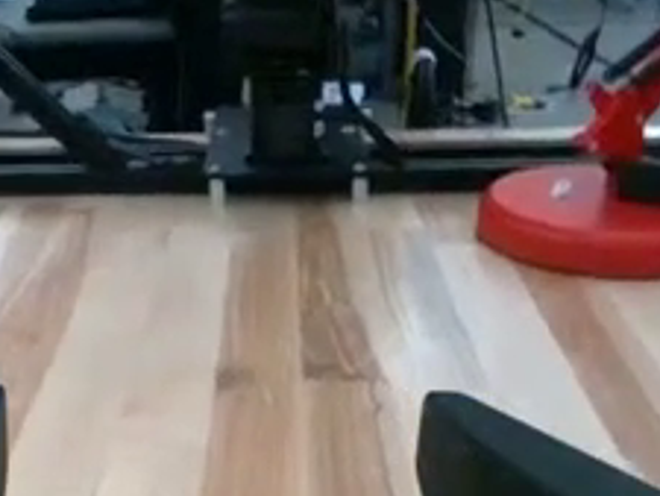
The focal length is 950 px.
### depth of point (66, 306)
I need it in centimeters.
55.3 centimeters.

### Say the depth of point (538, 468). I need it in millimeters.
89 millimeters.

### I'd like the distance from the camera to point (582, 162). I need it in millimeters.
780 millimeters.

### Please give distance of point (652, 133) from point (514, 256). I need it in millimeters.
285 millimeters.

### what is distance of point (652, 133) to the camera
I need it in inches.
33.9 inches.

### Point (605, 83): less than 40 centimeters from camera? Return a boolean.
False

